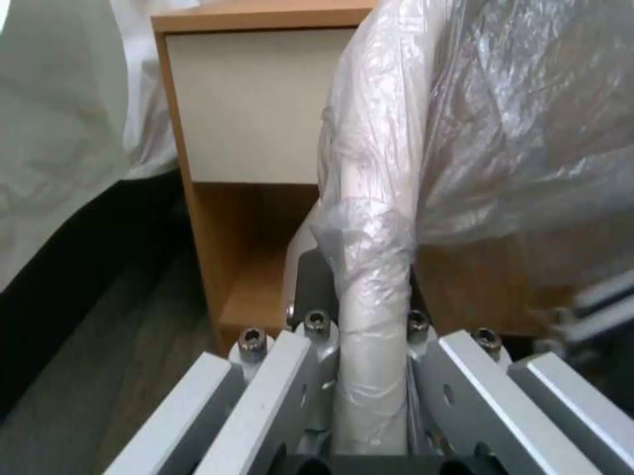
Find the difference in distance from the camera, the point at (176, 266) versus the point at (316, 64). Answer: About 0.391 meters.
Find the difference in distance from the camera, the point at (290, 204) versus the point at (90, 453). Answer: About 0.342 meters.
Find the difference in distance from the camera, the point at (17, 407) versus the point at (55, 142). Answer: About 0.073 meters.
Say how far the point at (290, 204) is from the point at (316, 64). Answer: About 0.441 meters.
